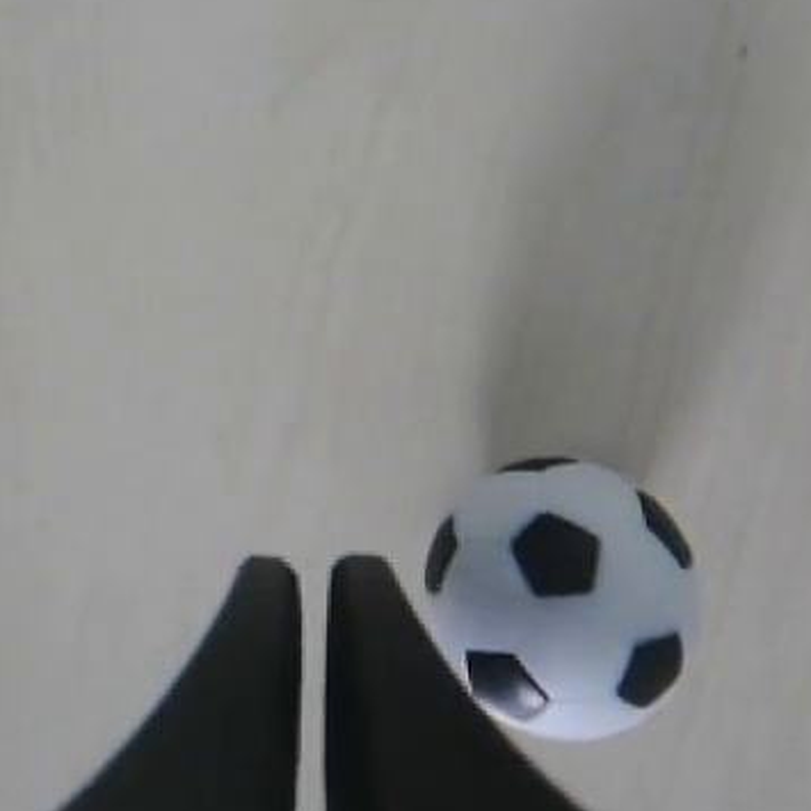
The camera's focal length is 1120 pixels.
(1) What gripper opening do I need for the ball at x=563, y=585?
Solution: 3.3 cm
(2) Estimate the camera's range to the ball at x=563, y=585.
Solution: 13.6 cm
